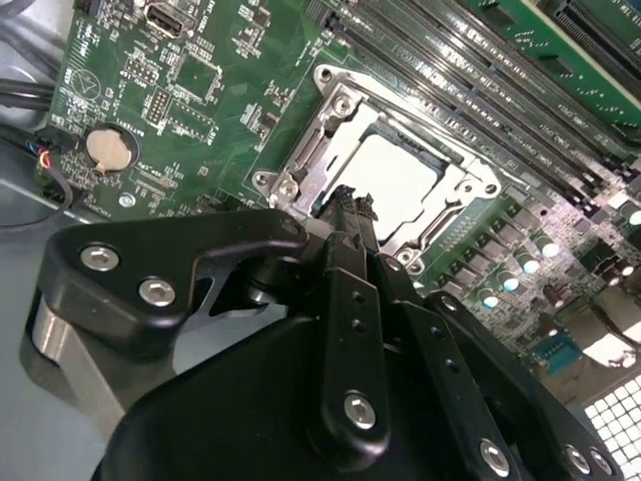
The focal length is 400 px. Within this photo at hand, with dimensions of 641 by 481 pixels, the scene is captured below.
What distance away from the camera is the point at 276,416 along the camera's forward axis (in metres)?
0.063

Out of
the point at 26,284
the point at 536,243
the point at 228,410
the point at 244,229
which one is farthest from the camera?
the point at 536,243

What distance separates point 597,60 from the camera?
0.152m

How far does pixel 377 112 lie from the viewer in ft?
0.544

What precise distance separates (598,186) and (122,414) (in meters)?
0.197

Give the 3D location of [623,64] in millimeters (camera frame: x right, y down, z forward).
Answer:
(117, -67, 151)

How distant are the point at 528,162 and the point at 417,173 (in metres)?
0.052

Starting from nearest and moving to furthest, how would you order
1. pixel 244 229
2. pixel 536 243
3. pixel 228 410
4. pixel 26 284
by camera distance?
pixel 228 410
pixel 244 229
pixel 26 284
pixel 536 243

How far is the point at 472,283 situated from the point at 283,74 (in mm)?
146

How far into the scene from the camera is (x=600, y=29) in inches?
5.69

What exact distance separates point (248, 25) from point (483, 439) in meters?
0.158

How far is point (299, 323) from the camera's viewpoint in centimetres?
8.6

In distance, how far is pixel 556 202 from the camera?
0.630ft

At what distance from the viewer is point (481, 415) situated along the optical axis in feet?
0.237

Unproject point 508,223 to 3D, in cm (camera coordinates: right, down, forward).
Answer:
(9.3, -0.7, 19.4)

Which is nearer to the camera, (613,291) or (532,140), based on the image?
(532,140)

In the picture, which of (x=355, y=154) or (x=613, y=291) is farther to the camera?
(x=613, y=291)

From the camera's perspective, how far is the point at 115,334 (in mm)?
66

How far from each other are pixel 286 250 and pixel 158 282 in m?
0.039

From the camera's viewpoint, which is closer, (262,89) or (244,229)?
(244,229)

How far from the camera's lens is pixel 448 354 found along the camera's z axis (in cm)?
8.7

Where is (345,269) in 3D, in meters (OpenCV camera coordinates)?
(0.007, 0.008, 0.108)

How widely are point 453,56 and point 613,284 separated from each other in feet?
0.474
